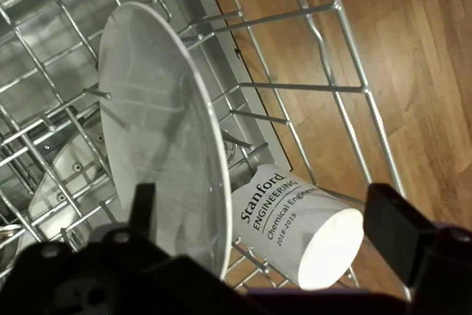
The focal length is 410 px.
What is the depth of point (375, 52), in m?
1.170
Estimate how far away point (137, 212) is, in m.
0.135
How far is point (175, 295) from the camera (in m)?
0.086
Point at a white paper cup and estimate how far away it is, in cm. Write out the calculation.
Pixel: (291, 227)
Opposite edges: (243, 184), (351, 265)
Span in the image = √((351 - 243)² + (265 - 184)²) = 135 px
Real span ≈ 11.3 cm
Distance = focal length × real span / span in the image = 410 × 11.3 / 135 = 34.3 cm
